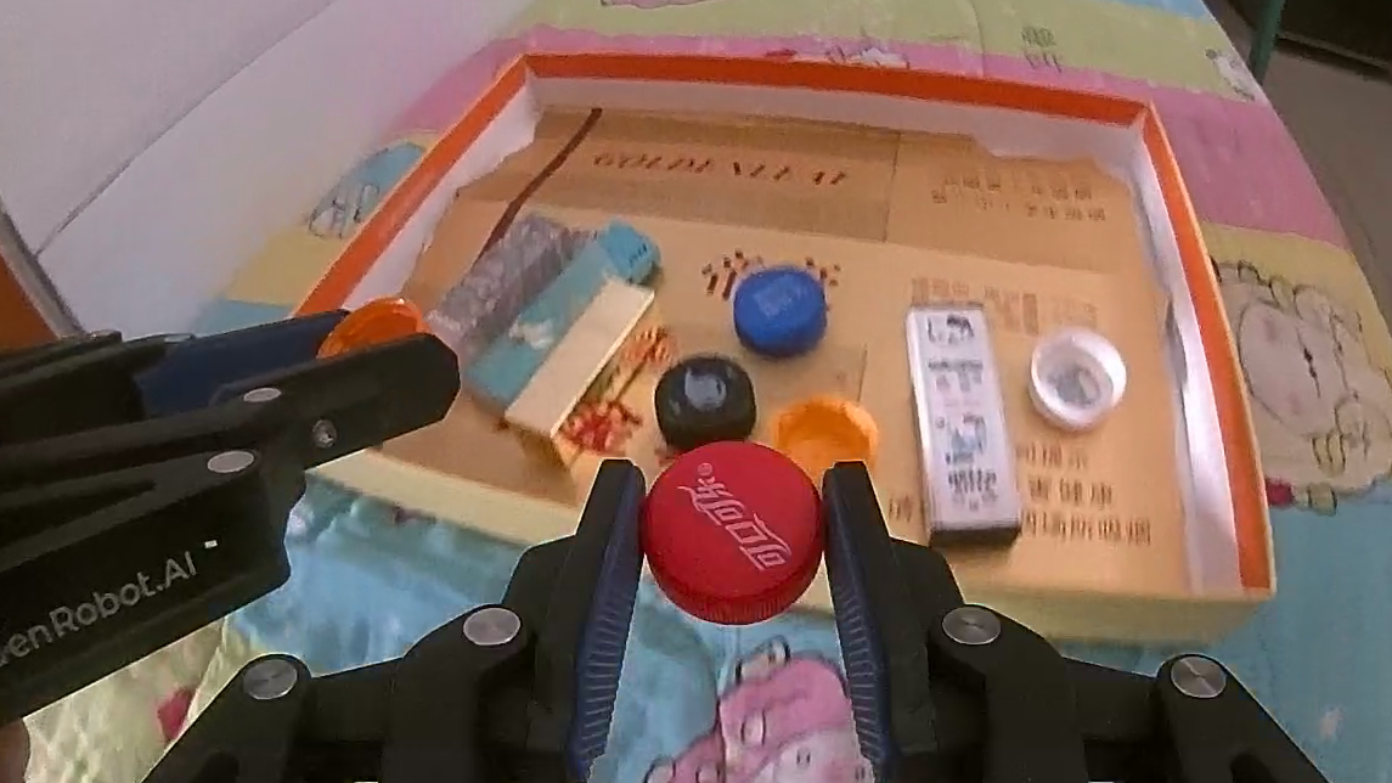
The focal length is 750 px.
If a depth image from this camera shows near things brighter, would the red cap at (728, 517) appear darker than the blue cap at (783, 303)? No
Which is nearer to bumping into the top border of the picture: the red cap at (728, 517) or the blue cap at (783, 303)? The blue cap
